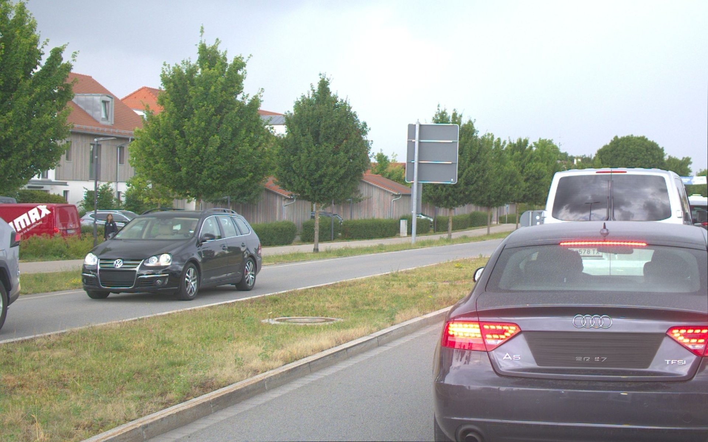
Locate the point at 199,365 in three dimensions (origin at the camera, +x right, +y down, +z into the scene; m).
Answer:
(-1.34, 1.31, 11.11)

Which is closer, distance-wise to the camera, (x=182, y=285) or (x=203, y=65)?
(x=182, y=285)

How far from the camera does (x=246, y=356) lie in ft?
38.0

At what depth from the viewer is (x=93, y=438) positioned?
782 centimetres

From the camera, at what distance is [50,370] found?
10730 millimetres

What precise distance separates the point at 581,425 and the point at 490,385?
0.49 m

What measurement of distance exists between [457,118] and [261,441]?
65.5m

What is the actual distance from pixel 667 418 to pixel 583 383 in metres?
0.42

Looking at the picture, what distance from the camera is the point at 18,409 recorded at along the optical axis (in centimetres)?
885

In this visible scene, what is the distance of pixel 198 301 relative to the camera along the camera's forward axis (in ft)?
64.7

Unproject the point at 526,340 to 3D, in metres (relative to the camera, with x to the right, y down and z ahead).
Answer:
(0.85, 0.60, 6.14)

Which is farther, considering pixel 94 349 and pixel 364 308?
pixel 364 308

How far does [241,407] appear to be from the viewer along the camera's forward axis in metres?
9.40

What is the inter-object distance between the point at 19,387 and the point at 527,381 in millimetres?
5012

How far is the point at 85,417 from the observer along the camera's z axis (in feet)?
27.0

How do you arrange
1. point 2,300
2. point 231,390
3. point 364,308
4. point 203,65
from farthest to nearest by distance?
point 203,65
point 364,308
point 2,300
point 231,390

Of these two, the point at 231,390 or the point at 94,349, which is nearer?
the point at 231,390

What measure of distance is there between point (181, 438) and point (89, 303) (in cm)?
1137

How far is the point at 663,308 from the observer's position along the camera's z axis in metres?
6.12

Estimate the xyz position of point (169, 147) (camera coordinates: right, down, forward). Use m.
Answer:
(-5.45, -2.05, 37.89)

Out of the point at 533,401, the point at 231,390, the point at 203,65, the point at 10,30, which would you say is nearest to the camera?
the point at 533,401

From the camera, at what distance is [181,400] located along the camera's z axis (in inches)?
358

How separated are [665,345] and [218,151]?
1274 inches
